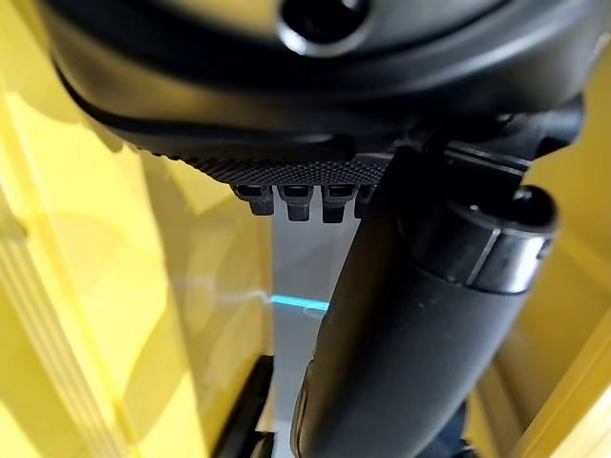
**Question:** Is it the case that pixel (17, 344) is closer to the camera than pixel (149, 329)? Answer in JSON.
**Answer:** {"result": true}

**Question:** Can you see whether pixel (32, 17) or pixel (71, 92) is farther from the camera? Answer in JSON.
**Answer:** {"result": "pixel (32, 17)"}

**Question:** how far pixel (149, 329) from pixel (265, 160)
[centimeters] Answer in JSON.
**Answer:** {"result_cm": 14.1}

